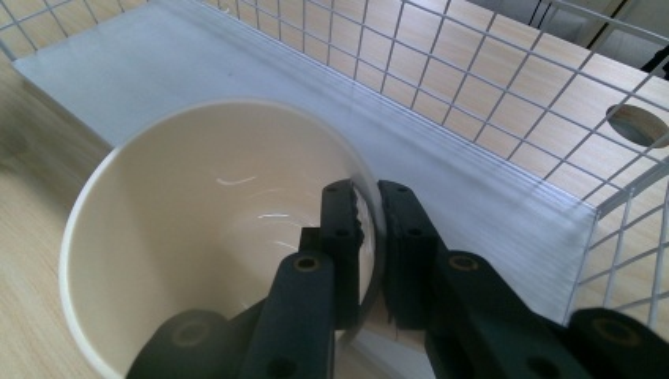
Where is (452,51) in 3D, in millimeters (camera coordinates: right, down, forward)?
(111, -130, 322)

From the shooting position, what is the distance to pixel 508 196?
0.212m

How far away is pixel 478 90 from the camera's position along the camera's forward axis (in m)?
0.289

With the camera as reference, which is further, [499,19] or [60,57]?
[499,19]

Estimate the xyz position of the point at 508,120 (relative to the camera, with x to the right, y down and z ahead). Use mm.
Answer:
(138, -54, 270)

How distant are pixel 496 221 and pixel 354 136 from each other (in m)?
0.103

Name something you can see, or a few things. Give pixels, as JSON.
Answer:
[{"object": "cream cup", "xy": [182, 229]}]

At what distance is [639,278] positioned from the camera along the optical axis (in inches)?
8.03

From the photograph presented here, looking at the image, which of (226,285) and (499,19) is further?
(499,19)

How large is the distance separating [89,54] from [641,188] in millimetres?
380

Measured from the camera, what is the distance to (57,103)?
0.237 metres

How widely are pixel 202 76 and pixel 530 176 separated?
0.795 ft

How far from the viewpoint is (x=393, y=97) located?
269mm

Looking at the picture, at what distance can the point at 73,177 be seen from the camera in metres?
0.218

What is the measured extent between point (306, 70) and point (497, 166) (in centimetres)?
15.7

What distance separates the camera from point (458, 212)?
204 mm

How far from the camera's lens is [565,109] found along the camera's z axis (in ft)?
0.937

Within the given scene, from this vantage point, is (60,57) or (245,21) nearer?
(60,57)
